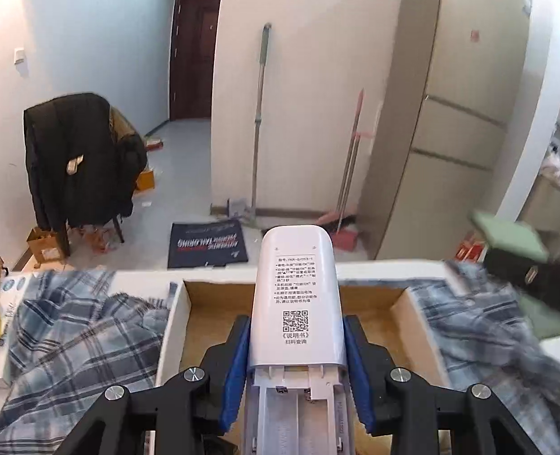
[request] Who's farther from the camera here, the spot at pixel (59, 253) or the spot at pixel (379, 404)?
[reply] The spot at pixel (59, 253).
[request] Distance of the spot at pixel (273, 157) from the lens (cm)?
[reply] 155.7 centimeters.
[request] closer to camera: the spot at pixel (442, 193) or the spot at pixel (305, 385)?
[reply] The spot at pixel (305, 385).
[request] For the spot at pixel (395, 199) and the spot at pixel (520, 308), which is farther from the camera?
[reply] The spot at pixel (395, 199).
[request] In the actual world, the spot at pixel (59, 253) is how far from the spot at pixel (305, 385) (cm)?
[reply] 173.9 centimeters.
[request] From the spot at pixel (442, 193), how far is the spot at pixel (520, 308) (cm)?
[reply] 103.4 centimeters.
